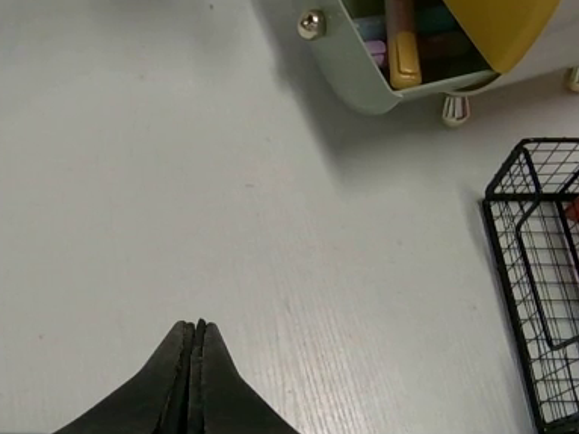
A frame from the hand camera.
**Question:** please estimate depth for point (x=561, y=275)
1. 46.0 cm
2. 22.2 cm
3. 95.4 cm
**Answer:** 1

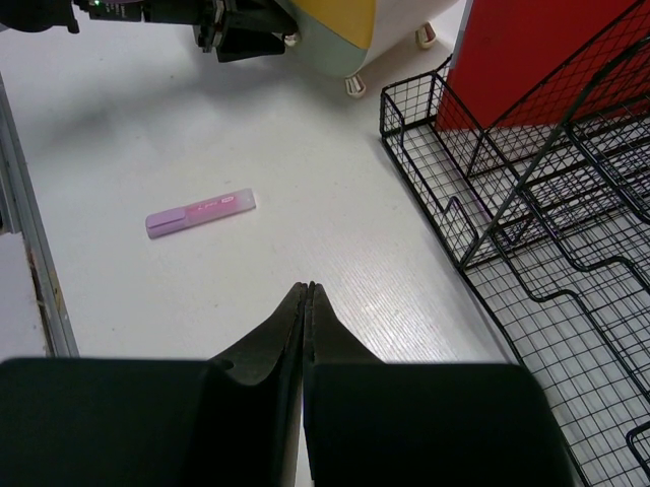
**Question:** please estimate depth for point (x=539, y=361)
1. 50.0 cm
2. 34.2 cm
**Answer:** 2

